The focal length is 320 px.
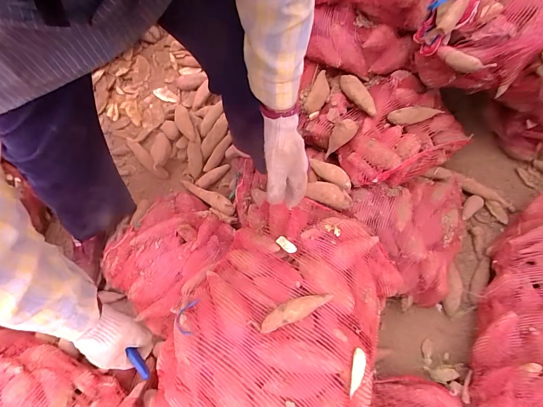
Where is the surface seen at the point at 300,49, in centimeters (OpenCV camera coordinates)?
(3.9, -20.6, 43.2)

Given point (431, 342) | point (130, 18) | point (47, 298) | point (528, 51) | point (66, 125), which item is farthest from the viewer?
point (431, 342)

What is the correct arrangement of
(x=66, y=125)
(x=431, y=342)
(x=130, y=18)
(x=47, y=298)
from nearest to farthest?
(x=47, y=298)
(x=130, y=18)
(x=66, y=125)
(x=431, y=342)

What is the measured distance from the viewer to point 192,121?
105.0 centimetres

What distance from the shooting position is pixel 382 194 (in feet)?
2.71

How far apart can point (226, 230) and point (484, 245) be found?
27.87 inches

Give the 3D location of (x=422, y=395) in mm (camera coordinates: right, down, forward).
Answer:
(333, 422, 708)

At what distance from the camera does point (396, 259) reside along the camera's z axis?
2.672 ft

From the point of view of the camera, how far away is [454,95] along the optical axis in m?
1.18

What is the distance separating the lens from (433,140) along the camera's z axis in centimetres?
83.6

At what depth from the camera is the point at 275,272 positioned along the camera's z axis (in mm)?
678

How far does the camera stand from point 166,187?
1042 millimetres

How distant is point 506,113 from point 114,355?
1.11 meters

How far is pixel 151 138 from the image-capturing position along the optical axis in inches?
42.10

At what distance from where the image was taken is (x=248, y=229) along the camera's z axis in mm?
791

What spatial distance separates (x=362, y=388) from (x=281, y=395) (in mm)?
151

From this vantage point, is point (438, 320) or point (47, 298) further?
point (438, 320)

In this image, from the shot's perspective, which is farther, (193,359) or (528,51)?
(528,51)

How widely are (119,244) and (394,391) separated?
2.538ft

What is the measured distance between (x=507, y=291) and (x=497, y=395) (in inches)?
9.03

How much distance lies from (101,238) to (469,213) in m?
1.05

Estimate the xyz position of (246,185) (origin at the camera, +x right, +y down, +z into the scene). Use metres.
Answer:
(-0.070, -0.051, 0.916)

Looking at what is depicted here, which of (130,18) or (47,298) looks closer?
(47,298)
